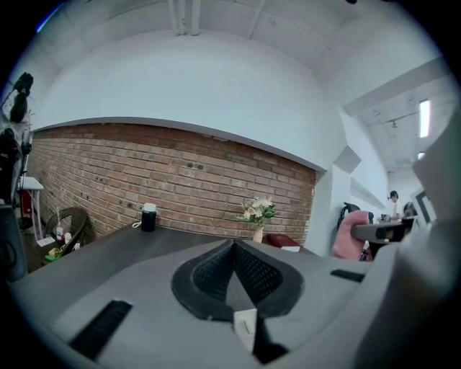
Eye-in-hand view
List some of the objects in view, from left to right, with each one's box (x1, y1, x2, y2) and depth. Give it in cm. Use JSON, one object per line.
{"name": "black jar with white lid", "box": [141, 203, 156, 232], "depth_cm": 52.1}
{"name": "white flower bouquet", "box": [237, 197, 275, 228], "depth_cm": 59.6}
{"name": "pink vase", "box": [253, 227, 264, 243], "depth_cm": 65.0}
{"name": "dark red book", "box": [267, 234, 300, 248], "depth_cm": 66.0}

